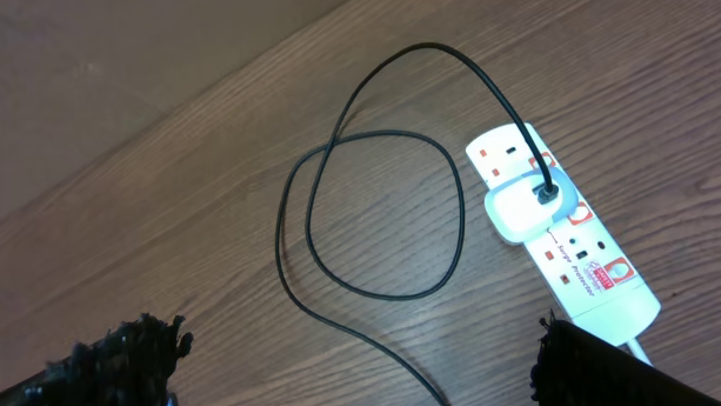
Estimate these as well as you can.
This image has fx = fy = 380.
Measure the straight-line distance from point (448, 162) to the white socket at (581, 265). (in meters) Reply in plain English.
As the crow flies, point (448, 162) to the white socket at (581, 265) is 0.153 m.
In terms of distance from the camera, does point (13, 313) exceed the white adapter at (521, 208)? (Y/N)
Y
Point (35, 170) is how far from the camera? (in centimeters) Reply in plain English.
The distance between the lens and point (35, 170) is 53.1 cm.
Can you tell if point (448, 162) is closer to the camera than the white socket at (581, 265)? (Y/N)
N
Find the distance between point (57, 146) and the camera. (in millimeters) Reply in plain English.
Point (57, 146) is at a depth of 507 mm.
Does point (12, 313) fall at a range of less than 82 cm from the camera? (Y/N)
Y
